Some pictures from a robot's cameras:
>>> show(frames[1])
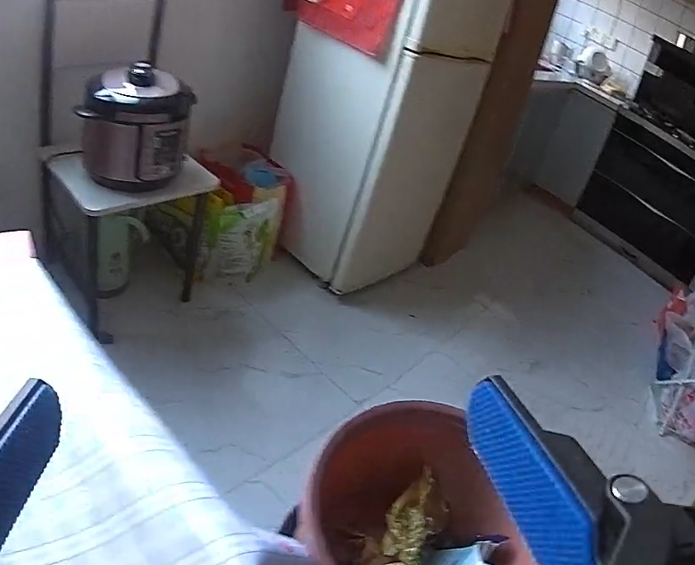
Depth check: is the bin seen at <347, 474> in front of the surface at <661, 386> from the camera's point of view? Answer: Yep.
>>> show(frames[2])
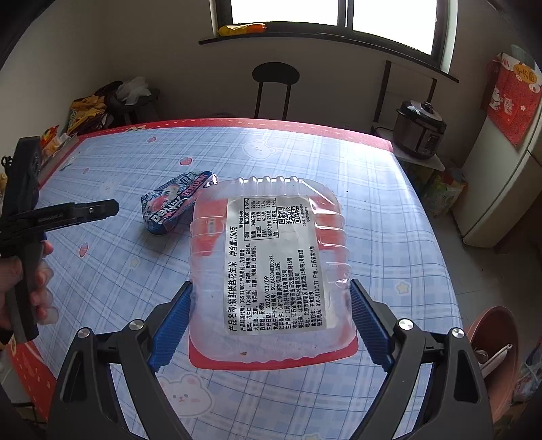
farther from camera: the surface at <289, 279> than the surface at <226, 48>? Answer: Nope.
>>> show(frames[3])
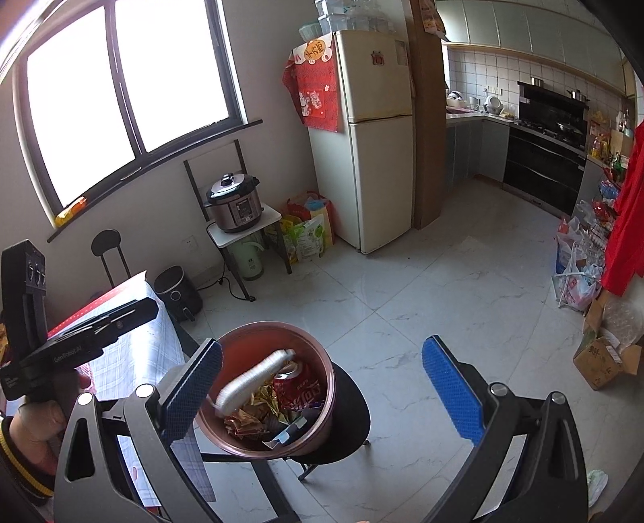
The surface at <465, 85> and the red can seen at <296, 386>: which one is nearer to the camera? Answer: Looks like the red can seen at <296, 386>.
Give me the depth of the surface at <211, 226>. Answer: Around 1.38 m.
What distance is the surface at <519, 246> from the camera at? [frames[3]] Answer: 1.45 m from the camera.
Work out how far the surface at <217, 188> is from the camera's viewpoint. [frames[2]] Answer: About 0.13 m.
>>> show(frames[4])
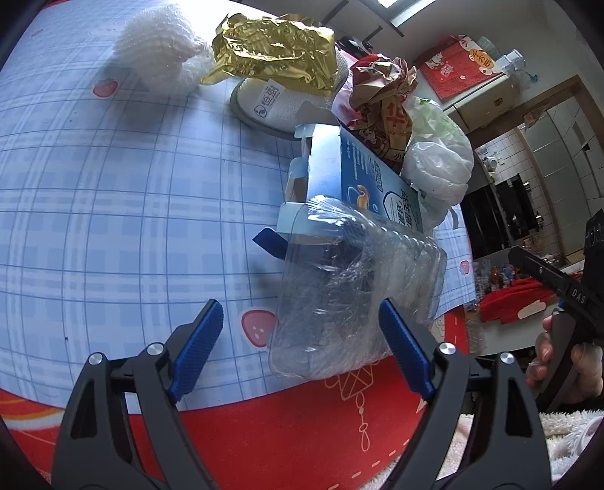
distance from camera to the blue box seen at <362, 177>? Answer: 0.18 m.
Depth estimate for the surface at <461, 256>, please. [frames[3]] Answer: That's 1.48 m.
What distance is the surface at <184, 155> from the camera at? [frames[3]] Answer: Approximately 1.18 m.
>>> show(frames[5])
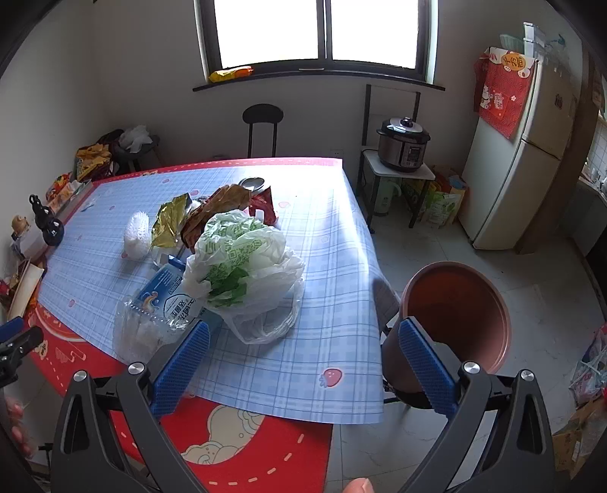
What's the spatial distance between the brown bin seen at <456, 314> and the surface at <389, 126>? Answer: About 0.98 m.
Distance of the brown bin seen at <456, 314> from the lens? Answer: Looks like 0.46 m.
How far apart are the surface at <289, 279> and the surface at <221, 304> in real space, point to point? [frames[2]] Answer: roughly 0.04 m
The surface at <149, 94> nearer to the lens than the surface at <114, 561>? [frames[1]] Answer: Nope.
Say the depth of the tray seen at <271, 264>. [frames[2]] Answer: About 0.11 m.
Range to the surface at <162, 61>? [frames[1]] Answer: I'd estimate 1.35 m.
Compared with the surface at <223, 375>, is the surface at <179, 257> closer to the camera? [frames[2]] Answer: Nope.
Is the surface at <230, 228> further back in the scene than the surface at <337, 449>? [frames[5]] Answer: Nope.
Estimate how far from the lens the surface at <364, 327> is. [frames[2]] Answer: About 0.08 m.
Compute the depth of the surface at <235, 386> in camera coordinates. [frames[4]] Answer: About 0.12 m from the camera.
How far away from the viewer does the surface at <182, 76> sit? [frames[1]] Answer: Looks like 1.44 m.
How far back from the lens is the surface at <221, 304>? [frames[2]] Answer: Estimated at 0.10 m.
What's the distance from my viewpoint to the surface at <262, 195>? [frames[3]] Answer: I'd say 1.62 m.
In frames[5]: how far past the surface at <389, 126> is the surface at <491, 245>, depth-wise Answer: Depth difference is 0.23 m.
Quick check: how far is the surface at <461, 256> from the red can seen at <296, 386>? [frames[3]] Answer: 1.48 m or so.
